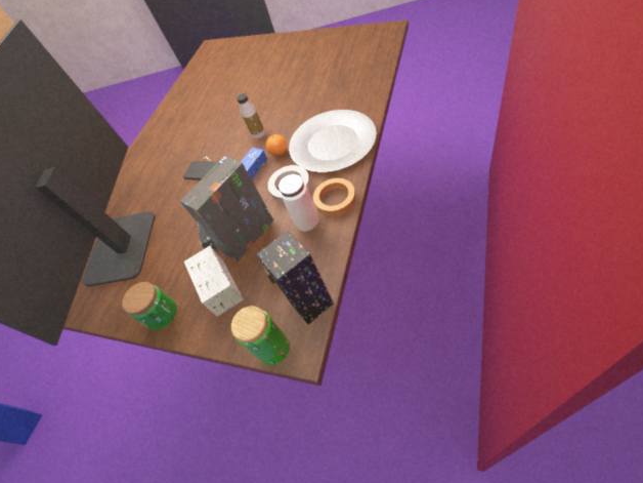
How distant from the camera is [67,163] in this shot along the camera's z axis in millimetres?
916

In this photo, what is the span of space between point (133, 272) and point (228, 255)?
0.262 meters

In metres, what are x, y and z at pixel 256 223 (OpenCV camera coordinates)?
(-0.159, -0.045, 0.935)

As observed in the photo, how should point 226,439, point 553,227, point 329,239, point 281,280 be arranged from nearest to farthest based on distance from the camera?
point 553,227 < point 281,280 < point 329,239 < point 226,439

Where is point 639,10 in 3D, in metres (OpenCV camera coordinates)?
(0.264, -0.192, 0.319)

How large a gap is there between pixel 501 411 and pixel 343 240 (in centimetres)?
51.6

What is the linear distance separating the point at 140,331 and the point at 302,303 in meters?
0.423

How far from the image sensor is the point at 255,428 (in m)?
1.460

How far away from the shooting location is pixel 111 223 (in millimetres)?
991

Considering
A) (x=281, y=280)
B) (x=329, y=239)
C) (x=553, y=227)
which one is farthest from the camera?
(x=329, y=239)

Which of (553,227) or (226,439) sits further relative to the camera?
(226,439)

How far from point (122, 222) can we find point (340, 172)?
2.100ft

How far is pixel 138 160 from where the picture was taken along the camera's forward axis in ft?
4.165

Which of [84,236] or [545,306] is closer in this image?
[545,306]

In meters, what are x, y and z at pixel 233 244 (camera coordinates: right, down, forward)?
(-0.206, 0.007, 0.901)

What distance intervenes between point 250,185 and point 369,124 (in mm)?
419

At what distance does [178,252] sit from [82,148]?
0.355 metres

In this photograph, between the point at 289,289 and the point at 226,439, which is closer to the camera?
the point at 289,289

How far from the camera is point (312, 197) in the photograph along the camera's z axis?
999mm

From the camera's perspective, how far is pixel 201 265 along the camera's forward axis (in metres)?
0.864

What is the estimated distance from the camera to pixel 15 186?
2.545 ft

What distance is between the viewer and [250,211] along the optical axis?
902mm

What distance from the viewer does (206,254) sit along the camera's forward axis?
877 millimetres
